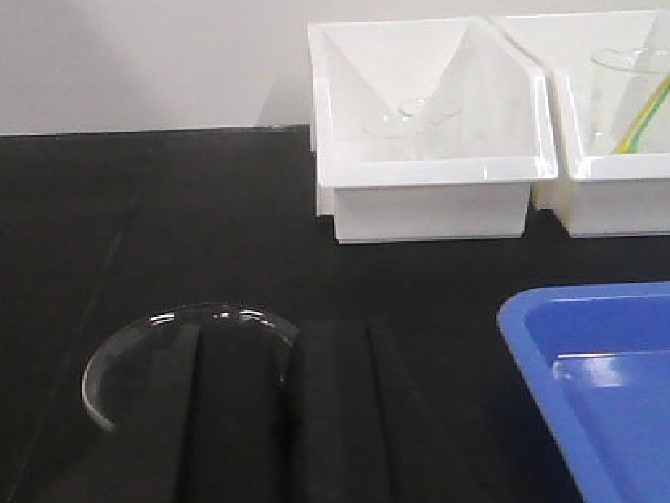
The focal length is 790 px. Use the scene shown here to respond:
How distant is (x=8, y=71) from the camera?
74.6 cm

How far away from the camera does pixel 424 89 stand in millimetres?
707

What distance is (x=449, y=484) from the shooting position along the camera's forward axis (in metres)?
0.082

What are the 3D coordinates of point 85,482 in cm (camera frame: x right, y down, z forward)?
(-2.4, 2.2, 7.7)

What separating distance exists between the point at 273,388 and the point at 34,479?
0.304 m

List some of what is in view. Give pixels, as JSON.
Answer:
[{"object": "clear round glass dish", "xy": [132, 344]}]

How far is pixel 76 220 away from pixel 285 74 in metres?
0.270

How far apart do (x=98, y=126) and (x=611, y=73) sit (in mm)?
484

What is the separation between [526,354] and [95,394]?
21.4cm

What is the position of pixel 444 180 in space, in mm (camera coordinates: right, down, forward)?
(69, -45, 509)

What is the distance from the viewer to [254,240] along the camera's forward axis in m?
0.560

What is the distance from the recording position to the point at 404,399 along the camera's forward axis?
3.76 inches

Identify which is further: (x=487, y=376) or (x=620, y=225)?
(x=620, y=225)

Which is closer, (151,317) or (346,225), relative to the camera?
(151,317)

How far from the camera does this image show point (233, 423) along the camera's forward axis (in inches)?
3.58

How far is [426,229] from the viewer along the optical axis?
54.7 centimetres

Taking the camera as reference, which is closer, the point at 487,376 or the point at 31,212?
the point at 487,376

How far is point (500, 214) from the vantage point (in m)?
0.543
